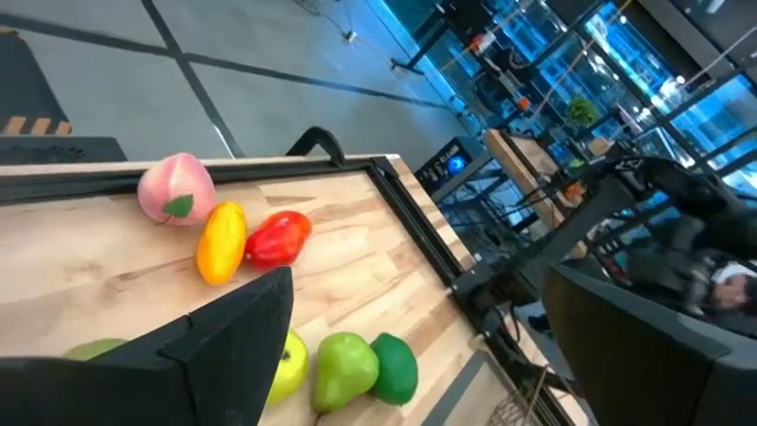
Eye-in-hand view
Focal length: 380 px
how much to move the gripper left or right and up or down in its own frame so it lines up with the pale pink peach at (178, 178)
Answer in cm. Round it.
left by 23 centimetres, then down by 5 centimetres
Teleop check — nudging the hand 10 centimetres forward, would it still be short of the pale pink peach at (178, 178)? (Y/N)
Y
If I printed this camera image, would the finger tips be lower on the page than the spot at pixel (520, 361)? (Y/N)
N
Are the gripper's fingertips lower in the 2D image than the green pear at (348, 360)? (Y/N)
N
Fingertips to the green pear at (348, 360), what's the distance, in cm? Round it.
approximately 36 centimetres
